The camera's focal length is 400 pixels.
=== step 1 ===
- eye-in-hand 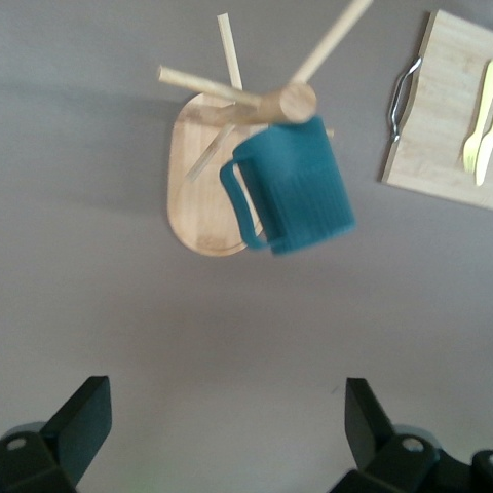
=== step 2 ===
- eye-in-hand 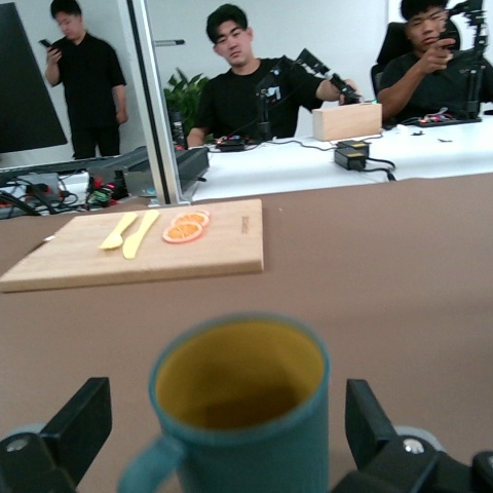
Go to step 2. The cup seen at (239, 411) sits 5 cm from the gripper's fingertips.
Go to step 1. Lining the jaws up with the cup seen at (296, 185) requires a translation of 4 cm right and 10 cm up.
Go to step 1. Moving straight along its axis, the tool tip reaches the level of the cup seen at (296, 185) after 15 cm.
